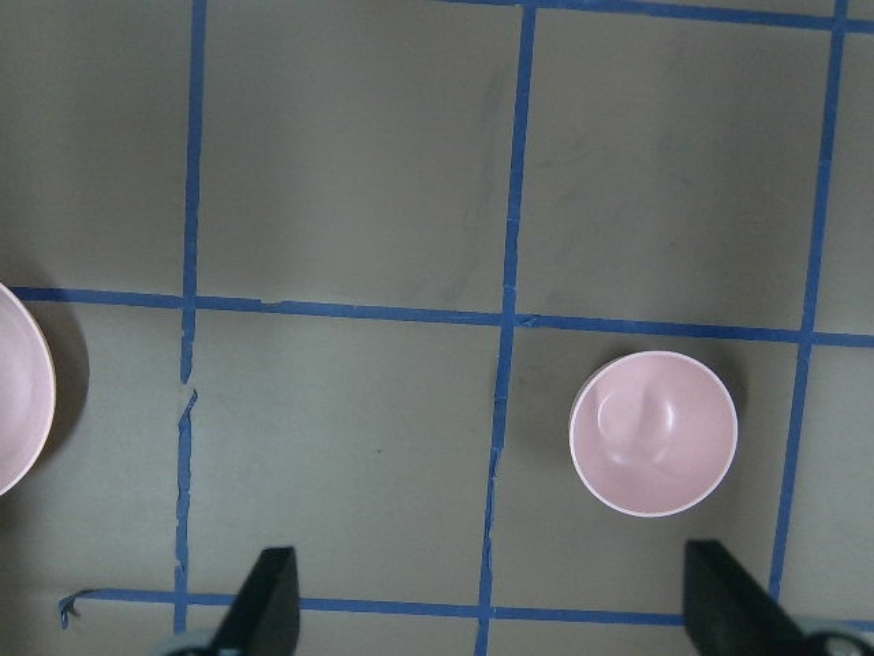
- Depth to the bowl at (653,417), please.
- The camera is 499 millimetres from the bowl at (653,417).
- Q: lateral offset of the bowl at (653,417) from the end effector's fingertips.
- Roughly 153 millimetres to the right for the bowl at (653,417).
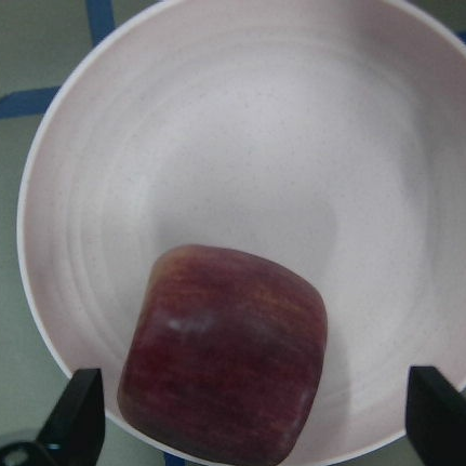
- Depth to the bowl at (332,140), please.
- The camera is 203 millimetres from the bowl at (332,140).
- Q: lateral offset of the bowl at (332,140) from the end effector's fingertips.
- Roughly 33 millimetres to the right for the bowl at (332,140).
